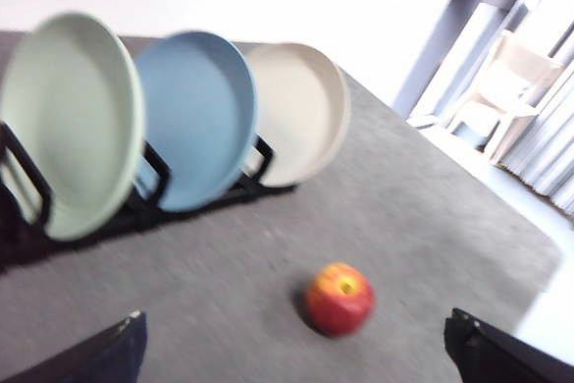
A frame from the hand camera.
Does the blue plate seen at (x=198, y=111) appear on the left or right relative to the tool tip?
left
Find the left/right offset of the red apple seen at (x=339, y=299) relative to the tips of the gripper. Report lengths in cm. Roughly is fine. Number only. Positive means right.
+4
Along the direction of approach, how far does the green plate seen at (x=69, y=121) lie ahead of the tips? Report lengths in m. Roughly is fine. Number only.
0.34
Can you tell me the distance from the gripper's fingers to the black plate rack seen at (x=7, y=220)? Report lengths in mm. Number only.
391
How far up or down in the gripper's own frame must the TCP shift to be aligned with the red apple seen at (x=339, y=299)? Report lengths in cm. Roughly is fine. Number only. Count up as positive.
-15
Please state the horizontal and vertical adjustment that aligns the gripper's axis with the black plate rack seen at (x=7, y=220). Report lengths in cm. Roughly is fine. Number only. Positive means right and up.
(-27, -6)
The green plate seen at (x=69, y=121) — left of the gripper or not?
yes
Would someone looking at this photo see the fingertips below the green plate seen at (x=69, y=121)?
yes
